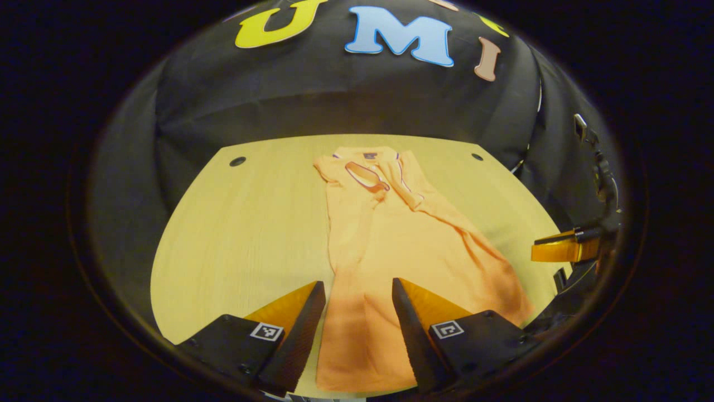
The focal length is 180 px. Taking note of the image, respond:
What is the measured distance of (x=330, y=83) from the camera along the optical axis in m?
0.456

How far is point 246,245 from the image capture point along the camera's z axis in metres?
0.260

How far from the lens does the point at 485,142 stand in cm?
55.0

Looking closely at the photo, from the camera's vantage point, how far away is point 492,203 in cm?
37.6

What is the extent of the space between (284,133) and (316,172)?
0.990 feet

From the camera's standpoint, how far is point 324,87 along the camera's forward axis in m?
0.463

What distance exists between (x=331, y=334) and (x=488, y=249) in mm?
313

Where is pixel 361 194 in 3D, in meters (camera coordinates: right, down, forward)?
(0.010, -0.026, 0.371)

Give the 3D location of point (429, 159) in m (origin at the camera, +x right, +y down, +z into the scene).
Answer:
(0.222, -0.160, 0.503)

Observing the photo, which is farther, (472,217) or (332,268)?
(472,217)

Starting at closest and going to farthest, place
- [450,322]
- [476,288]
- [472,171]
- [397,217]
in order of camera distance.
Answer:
1. [450,322]
2. [476,288]
3. [397,217]
4. [472,171]

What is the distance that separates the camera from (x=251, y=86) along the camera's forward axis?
0.396 m

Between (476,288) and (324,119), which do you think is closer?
(476,288)

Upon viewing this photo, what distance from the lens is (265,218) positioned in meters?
0.309

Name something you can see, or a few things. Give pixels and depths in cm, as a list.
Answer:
- pale wooden table [240, 234]: 27.4 cm
- shirt [390, 234]: 30.2 cm

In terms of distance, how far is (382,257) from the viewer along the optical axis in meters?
0.268

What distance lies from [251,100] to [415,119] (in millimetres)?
597

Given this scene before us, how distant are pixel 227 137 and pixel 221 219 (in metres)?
0.467
